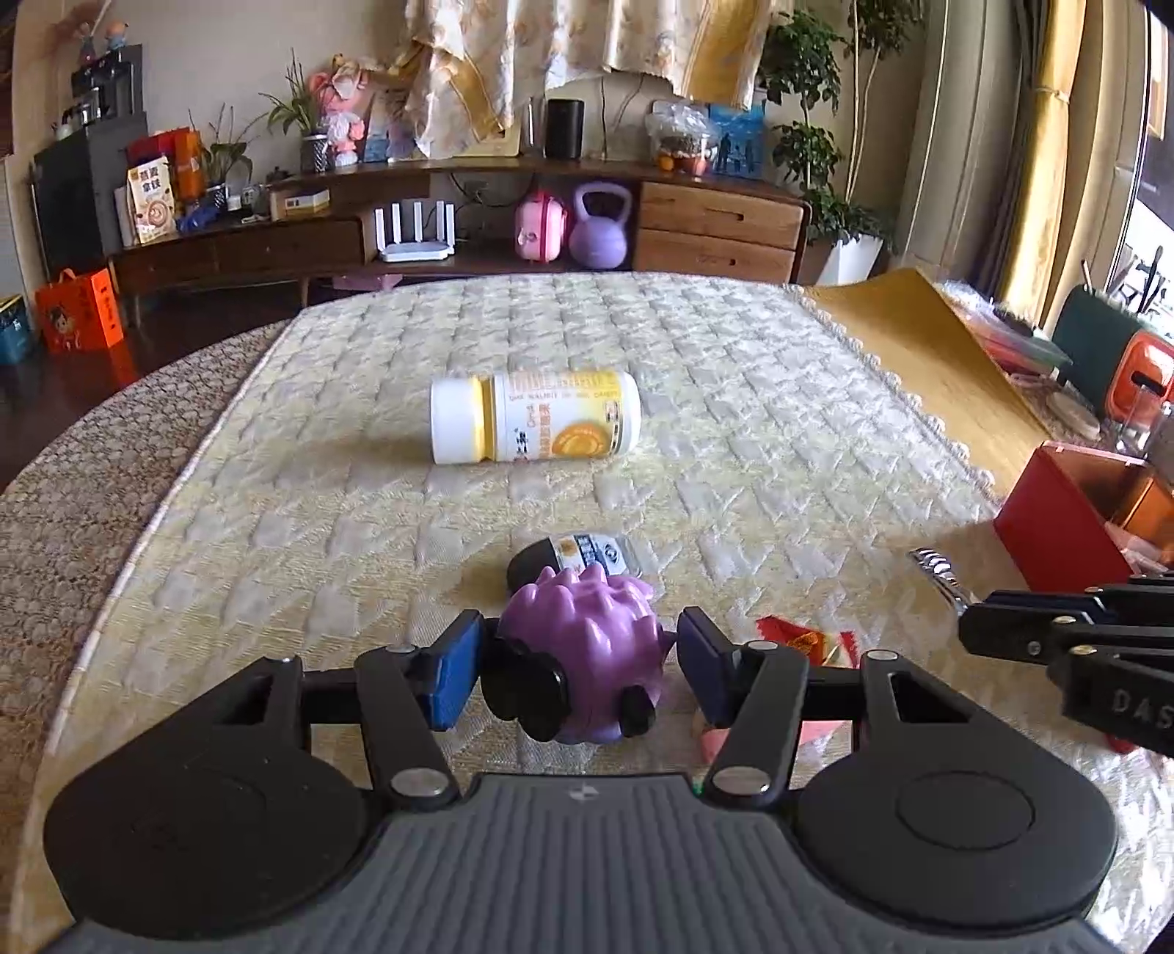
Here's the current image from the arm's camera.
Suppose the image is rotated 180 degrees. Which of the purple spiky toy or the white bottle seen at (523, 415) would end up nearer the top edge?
The purple spiky toy.
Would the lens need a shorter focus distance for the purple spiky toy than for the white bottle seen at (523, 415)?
Yes.
